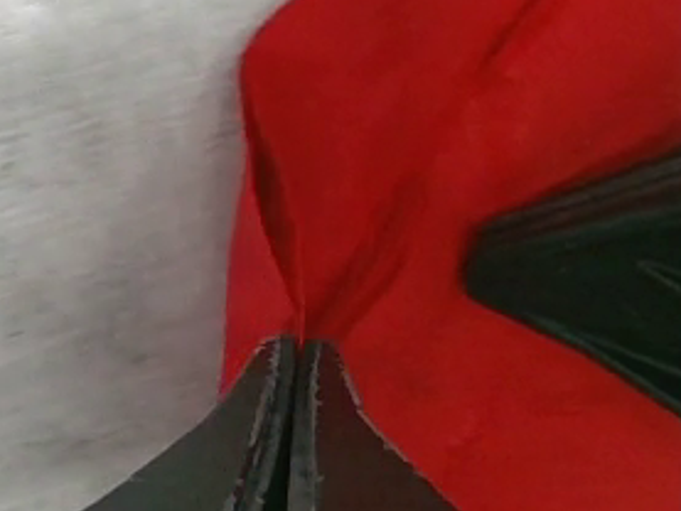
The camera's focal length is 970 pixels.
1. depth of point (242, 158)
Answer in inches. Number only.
7
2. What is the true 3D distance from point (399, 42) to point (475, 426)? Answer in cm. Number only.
8
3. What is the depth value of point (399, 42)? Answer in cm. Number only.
19
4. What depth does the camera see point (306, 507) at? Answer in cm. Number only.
8
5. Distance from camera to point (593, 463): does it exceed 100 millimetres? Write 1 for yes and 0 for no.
1
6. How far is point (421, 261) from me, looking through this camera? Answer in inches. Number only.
8
